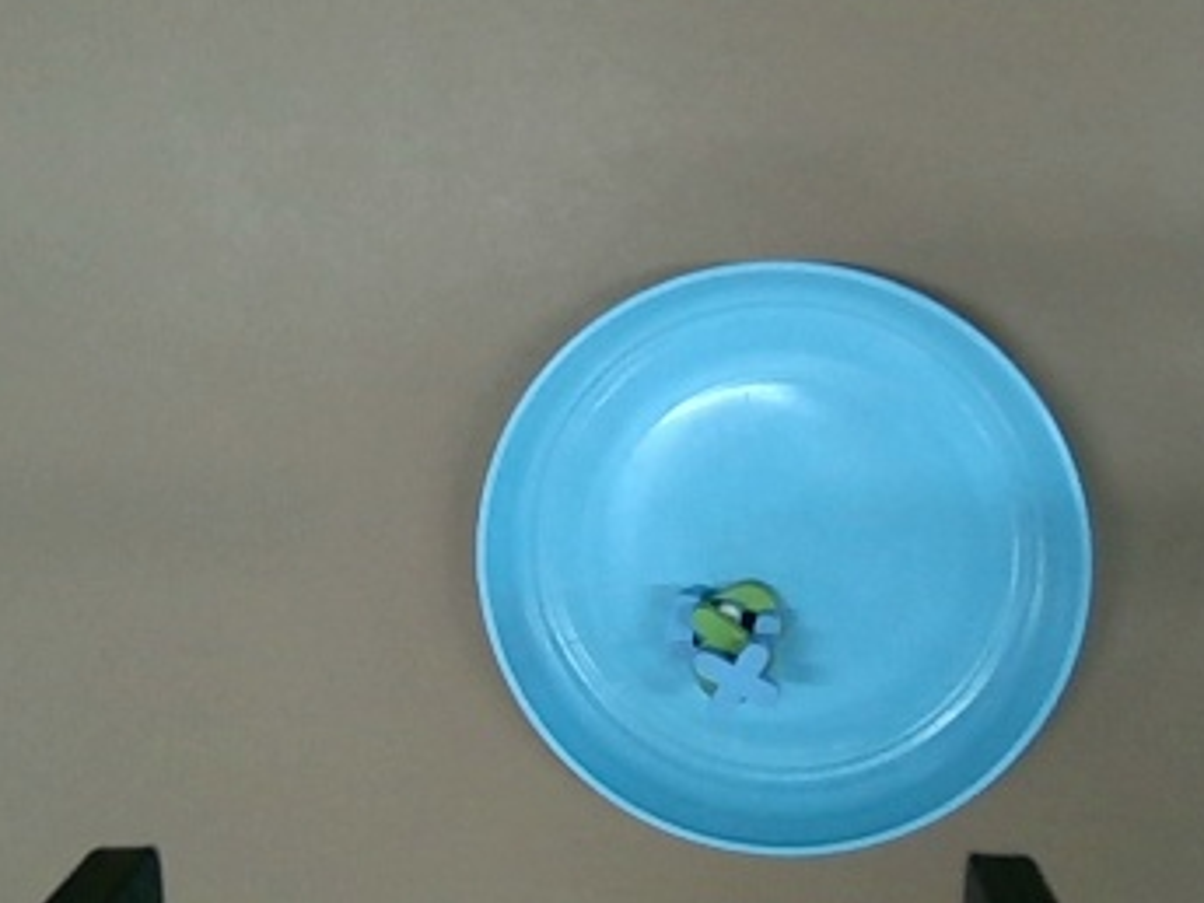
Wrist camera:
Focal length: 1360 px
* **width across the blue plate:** 0.200 m
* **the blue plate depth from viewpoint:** 0.462 m
